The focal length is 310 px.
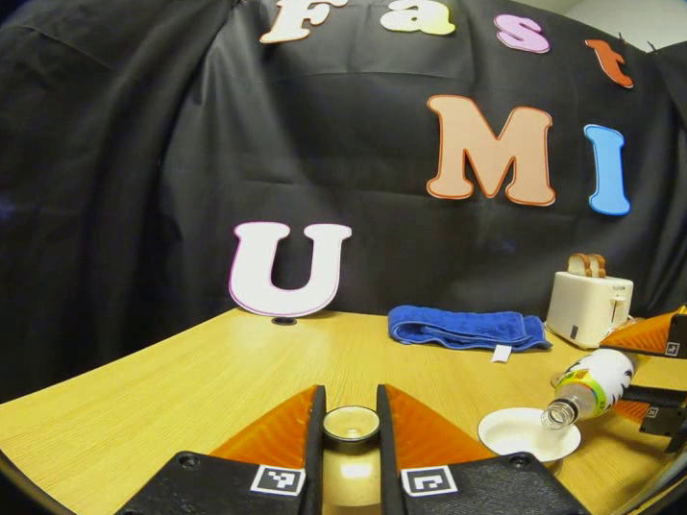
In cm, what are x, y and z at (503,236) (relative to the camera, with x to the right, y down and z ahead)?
(42.8, -6.2, 74.2)

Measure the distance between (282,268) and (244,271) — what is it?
0.130 metres

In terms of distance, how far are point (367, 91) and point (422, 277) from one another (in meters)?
0.621

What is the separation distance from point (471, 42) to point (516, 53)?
0.510 ft

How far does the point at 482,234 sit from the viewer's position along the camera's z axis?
0.750 meters

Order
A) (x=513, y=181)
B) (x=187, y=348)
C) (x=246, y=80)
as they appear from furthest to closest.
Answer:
(x=246, y=80)
(x=513, y=181)
(x=187, y=348)

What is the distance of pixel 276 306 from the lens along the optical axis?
71.4 cm

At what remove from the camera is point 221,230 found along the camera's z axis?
2.705 ft

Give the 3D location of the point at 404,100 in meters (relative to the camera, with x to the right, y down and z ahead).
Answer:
(0.164, -0.493, 0.738)

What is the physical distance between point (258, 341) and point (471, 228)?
1.980ft

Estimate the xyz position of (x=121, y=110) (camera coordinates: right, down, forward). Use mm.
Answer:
(-528, -388, 501)

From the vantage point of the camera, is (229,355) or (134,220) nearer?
(229,355)

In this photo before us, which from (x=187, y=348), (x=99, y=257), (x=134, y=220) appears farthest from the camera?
(x=134, y=220)

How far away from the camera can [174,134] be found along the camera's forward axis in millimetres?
737

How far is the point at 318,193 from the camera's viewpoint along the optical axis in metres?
0.857

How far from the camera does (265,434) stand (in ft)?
0.344

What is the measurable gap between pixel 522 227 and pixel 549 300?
0.255 meters

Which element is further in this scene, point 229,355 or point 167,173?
point 167,173

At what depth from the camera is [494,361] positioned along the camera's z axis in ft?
1.556

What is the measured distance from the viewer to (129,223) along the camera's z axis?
584mm

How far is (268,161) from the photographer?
85.1cm

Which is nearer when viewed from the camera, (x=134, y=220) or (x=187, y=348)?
(x=187, y=348)

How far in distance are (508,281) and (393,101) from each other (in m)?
0.652
